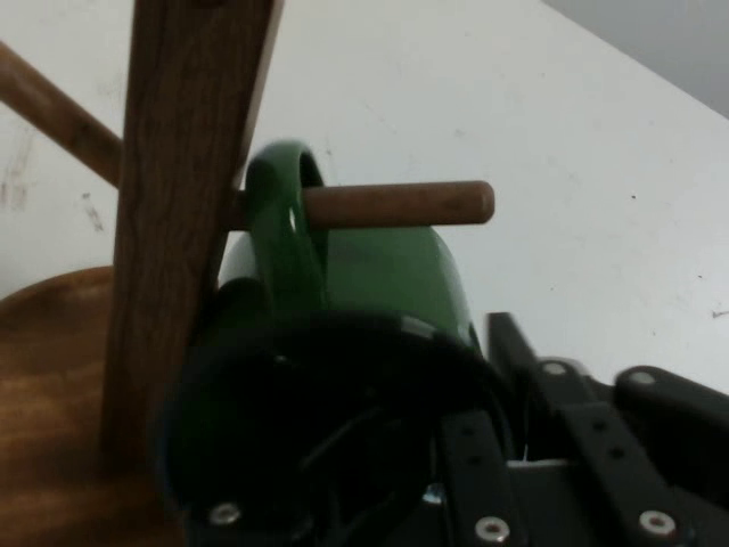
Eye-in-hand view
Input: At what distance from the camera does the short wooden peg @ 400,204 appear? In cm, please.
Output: 15cm
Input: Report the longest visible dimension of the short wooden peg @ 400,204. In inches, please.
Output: 2in
